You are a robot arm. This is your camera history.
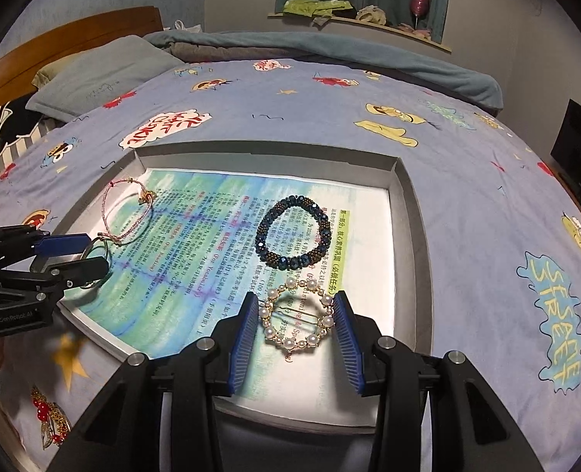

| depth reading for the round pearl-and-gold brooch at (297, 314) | 5.1 inches |
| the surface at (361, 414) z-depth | 3.4 inches |
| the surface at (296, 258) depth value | 6.1 inches |
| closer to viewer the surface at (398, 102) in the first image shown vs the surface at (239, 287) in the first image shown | The surface at (239, 287) in the first image shown |
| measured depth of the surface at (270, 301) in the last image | 5.2 inches |
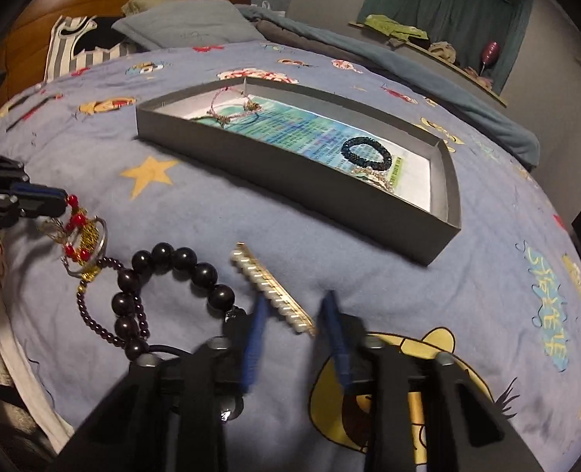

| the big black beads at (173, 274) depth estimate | 4.8 inches |
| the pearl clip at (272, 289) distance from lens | 4.6 inches |
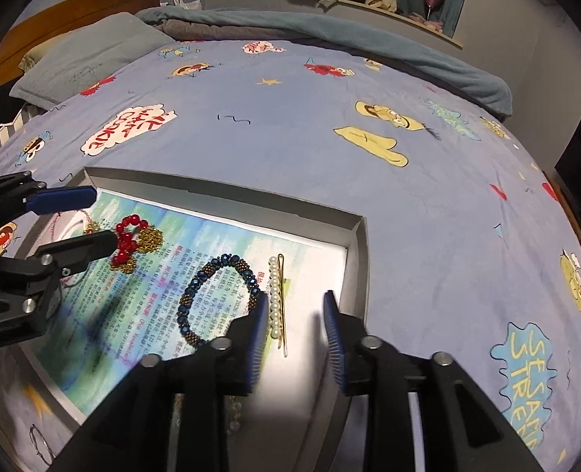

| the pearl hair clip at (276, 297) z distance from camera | 5.7 inches |
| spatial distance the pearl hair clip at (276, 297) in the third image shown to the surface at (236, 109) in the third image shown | 11.4 inches |
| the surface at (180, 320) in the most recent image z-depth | 5.2 inches |
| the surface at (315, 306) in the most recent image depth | 5.6 inches |
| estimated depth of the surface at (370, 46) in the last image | 26.3 inches |
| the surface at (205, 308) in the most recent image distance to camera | 5.4 inches |
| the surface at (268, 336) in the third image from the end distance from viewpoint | 4.5 inches |
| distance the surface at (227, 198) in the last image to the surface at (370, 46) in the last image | 37.2 inches |
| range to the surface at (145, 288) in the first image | 5.5 inches |
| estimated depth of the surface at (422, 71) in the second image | 31.5 inches |
